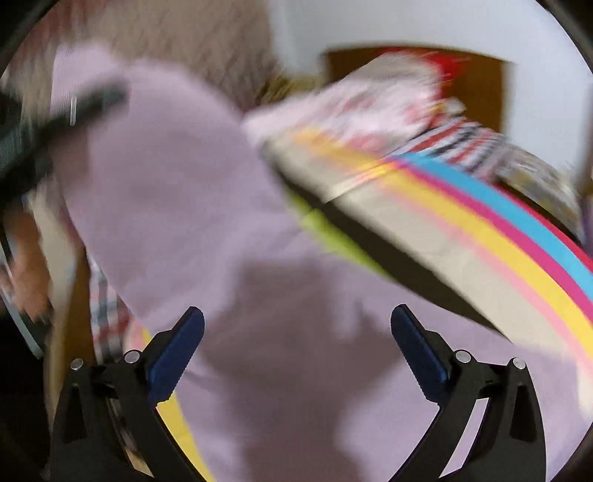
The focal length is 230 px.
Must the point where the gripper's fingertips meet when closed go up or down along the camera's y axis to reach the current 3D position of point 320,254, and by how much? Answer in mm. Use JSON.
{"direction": "up", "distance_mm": 27}

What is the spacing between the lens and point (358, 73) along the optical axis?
3.488 feet

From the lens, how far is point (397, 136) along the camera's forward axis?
0.78 m

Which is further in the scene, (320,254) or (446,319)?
(320,254)

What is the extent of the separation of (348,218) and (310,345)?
0.581 feet

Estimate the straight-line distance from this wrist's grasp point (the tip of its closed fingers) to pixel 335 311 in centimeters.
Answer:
8.3

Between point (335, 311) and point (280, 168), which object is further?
point (280, 168)

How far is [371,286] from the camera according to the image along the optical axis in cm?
21.6

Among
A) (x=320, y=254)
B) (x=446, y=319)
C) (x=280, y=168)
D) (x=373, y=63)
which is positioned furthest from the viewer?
(x=373, y=63)

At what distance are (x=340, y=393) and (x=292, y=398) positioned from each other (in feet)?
0.13

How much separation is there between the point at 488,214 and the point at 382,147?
59.4 cm

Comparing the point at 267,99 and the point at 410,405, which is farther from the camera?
the point at 267,99

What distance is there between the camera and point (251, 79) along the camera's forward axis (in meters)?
1.67

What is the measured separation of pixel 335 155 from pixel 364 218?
202mm

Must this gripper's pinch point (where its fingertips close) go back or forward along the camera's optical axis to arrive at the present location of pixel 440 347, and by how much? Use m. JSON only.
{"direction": "back", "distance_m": 0.060}

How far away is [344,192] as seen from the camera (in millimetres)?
340

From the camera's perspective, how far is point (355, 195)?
332 mm

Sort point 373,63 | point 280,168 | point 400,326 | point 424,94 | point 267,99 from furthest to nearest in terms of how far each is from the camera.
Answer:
point 267,99 → point 373,63 → point 424,94 → point 280,168 → point 400,326

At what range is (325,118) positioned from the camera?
111.9 centimetres

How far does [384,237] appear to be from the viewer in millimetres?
264

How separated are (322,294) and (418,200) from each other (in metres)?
0.21

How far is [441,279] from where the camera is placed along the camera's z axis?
8.19 inches

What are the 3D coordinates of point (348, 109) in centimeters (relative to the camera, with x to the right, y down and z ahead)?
(26.1, -73.1, 105.8)

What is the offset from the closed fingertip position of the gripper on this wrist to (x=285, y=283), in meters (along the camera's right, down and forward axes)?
(-0.015, 0.001, 0.095)

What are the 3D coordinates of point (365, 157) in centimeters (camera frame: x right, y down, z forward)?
(12.9, -17.4, 41.3)

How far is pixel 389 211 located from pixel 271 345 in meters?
0.23

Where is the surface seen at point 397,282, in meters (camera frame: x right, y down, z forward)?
(0.099, 0.038, 0.217)
